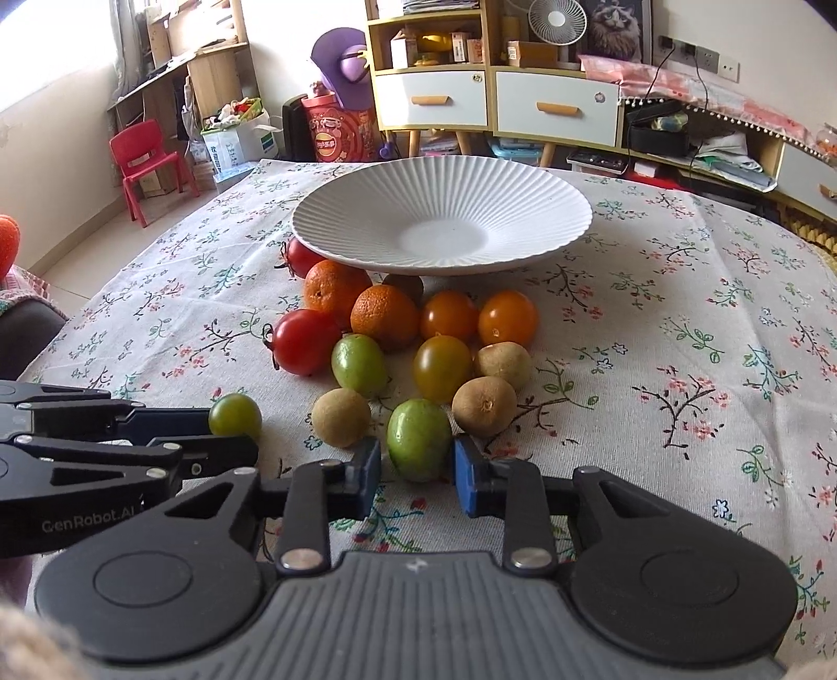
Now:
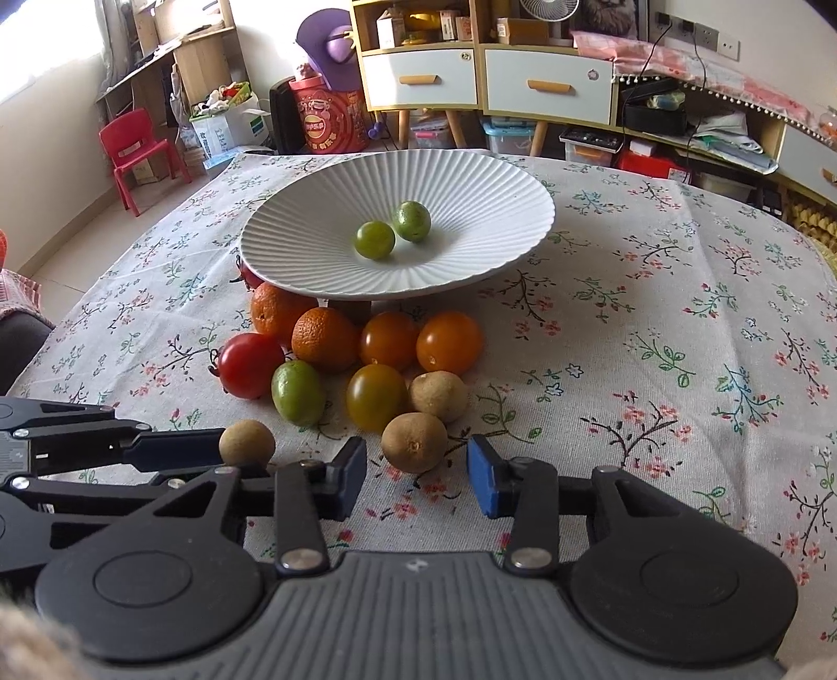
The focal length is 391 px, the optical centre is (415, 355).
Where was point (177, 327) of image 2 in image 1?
[214, 312]
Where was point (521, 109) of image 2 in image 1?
[530, 130]
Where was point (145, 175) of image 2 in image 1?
[152, 188]
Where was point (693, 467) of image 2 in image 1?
[734, 429]
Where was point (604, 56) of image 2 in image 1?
[611, 79]
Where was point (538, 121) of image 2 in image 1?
[546, 142]
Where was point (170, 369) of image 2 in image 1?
[208, 351]
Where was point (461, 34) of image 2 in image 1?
[472, 56]
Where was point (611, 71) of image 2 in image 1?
[617, 94]
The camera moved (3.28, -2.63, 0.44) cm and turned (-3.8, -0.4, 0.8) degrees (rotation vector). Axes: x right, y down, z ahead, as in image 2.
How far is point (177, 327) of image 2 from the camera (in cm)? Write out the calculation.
Match in image 1: (214, 312)
Lens distortion: too large to triangulate
Depth by eye: about 25.7 cm
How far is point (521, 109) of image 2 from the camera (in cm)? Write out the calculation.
Match in image 1: (530, 130)
Lens distortion: too large to triangulate
Depth by eye: about 93.0 cm
